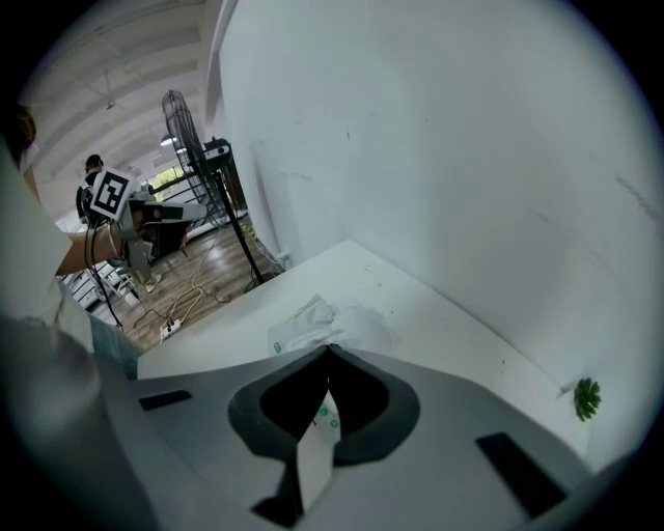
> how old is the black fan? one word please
unknown
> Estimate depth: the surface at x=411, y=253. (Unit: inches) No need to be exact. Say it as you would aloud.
Eleven inches
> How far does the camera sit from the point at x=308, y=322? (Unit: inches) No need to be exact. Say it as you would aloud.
Eight inches
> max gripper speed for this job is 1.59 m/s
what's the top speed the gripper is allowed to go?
the gripper can go up to 1.59 m/s.
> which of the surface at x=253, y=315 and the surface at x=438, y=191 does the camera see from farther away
The surface at x=253, y=315
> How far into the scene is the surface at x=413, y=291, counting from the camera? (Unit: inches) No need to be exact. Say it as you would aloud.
Eleven inches
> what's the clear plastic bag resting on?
it's resting on the white table.
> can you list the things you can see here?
i can see a white table, a clear plastic bag, a small green plant, a black fan, cables on a wooden floor, a black and white square marker, people and the gripper.
